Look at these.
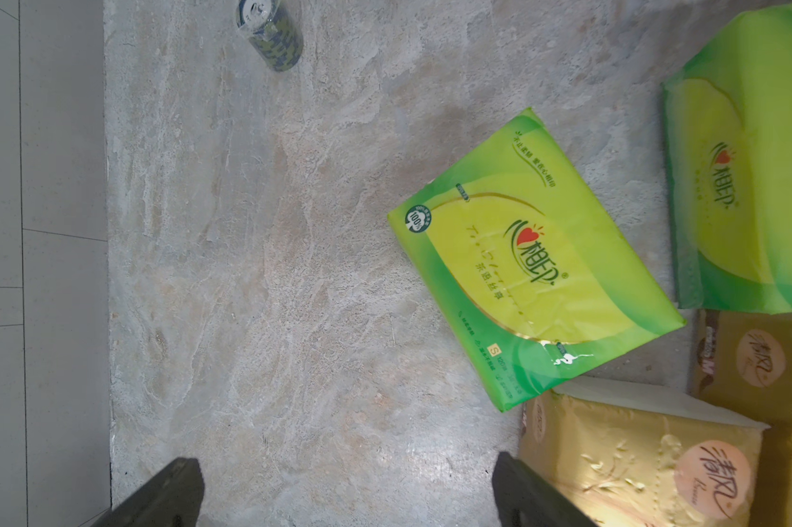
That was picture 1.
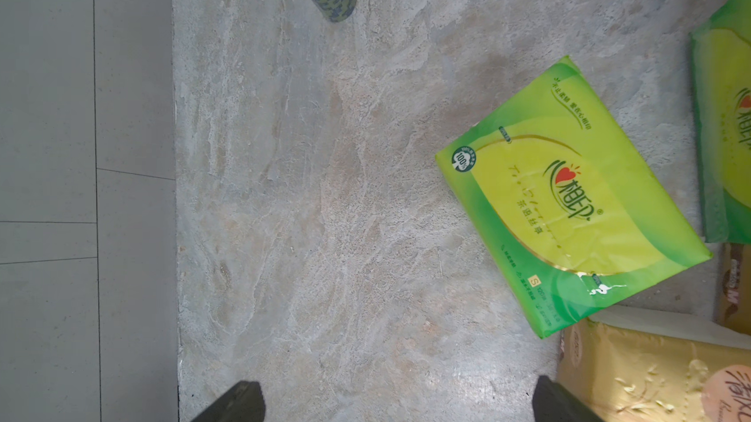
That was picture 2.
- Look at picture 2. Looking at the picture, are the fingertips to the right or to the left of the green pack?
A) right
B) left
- B)
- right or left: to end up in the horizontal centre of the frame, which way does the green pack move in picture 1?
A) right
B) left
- B)
